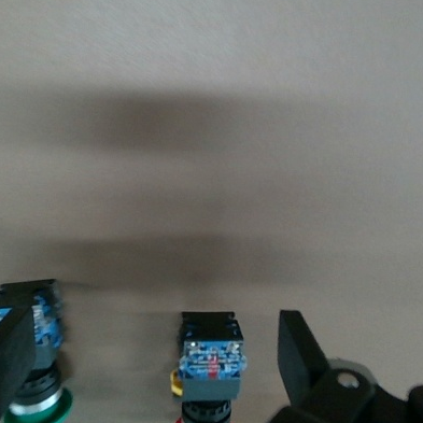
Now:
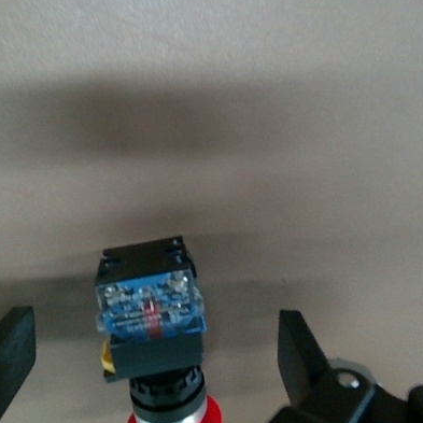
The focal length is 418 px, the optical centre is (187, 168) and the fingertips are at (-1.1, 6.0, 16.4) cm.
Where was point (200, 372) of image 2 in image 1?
[230, 404]
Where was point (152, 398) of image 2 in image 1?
[200, 416]
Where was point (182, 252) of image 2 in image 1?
[236, 325]
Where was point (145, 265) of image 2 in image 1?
[214, 332]
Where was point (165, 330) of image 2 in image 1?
[219, 375]
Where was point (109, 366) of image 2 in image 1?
[177, 391]
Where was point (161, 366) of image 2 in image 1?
[211, 397]
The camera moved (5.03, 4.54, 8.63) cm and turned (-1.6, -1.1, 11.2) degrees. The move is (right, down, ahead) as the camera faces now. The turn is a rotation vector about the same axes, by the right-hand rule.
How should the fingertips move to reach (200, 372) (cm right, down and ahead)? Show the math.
In image 1: (230, 404)
Lens distortion: small
Corrected for the turn = (230, 404) rotated by (1.6, 1.1, -11.2) degrees = (281, 376)
Shift in x = 281 - 200 = 81 px
Pixels from centre = 281 - 187 = 94 px
Depth = (focal length * move right - pixels from centre * move ahead) / shift = (418 * 5.03 - 94 * 8.63) / 81 = (2102.54 - 811.22) / 81 = 1291.32 / 81 = 15.9 cm
Right of the camera = (x - centre x) * depth / focal length = (200 - 187) * 15.9 / 418 = 0.5 cm
Down from the camera = (y - centre y) * depth / focal length = (372 - 168) * 15.9 / 418 = 7.8 cm
Offset = (right, down, depth) - fingertips = (0.5, 7.8, 15.9) - (-1.1, 6.0, 16.4) = (1.6, 1.8, -0.5) cm
Between the fingers? no
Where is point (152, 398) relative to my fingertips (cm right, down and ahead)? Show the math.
In image 1: (200, 416)
Lens distortion: small
Corrected for the turn = (200, 416) rotated by (1.6, 1.1, -11.2) degrees = (254, 393)
Shift in x = 254 - 152 = 102 px
Pixels from centre = 254 - 187 = 67 px
Depth = (focal length * move right - pixels from centre * move ahead) / shift = (418 * 5.03 - 67 * 8.63) / 102 = (2102.54 - 578.21) / 102 = 1524.33 / 102 = 14.9 cm
Right of the camera = (x - centre x) * depth / focal length = (152 - 187) * 14.9 / 418 = -1.2 cm
Down from the camera = (y - centre y) * depth / focal length = (398 - 168) * 14.9 / 418 = 8.2 cm
Offset = (right, down, depth) - fingertips = (-1.2, 8.2, 14.9) - (-1.1, 6.0, 16.4) = (-0.1, 2.2, -1.5) cm
Between the fingers? no
